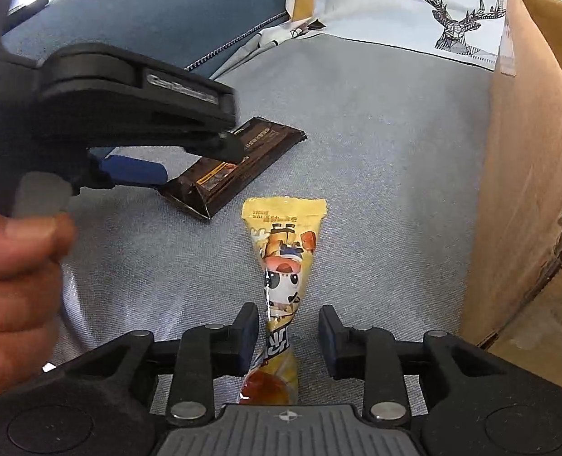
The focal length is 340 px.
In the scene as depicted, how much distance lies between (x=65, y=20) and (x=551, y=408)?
35.6 cm

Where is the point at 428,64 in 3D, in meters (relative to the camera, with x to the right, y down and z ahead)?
(0.179, -0.202, 0.353)

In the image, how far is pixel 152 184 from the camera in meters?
0.21

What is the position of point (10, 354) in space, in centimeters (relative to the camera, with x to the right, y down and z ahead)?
(-9.4, 4.3, 8.3)

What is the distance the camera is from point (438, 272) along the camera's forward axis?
0.17 metres

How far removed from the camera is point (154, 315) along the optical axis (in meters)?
0.18

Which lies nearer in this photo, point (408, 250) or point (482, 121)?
point (408, 250)

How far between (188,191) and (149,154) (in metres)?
0.09

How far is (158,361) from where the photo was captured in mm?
83

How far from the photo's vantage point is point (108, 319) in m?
0.18

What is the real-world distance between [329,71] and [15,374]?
15.06 inches

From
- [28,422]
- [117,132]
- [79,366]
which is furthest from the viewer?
[117,132]

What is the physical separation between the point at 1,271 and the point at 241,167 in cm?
16.7

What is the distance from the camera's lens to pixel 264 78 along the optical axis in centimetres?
36.2

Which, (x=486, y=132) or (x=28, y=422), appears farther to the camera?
(x=486, y=132)

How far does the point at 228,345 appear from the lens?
9.1 centimetres

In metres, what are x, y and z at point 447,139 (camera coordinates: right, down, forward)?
(0.137, -0.074, 0.250)

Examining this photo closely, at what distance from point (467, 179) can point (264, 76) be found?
0.835 ft

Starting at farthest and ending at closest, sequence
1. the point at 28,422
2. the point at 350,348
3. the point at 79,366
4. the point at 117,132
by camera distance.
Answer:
the point at 117,132, the point at 350,348, the point at 79,366, the point at 28,422

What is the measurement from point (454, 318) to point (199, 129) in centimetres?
14.7

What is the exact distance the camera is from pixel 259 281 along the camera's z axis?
18.2cm

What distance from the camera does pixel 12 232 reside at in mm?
83

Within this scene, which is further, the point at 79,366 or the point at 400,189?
the point at 400,189
